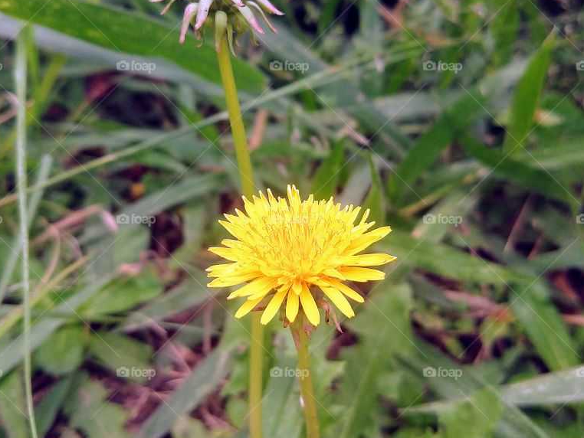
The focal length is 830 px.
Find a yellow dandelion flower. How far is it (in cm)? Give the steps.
Position in the image: (296, 254)
Edge pixels: (208, 269), (392, 256)
Span in the image = sqrt((392 - 208)**2 + (269 - 256)**2) = 184 px
Physical span ~ 3.4 cm
Distance = focal length * physical span / span in the image = 830 * 3.4 / 184 = 15.3 cm
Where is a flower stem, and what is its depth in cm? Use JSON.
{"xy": [257, 334], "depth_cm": 16.2}
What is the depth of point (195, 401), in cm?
22.7
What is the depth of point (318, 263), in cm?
14.8
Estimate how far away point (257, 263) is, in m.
0.15
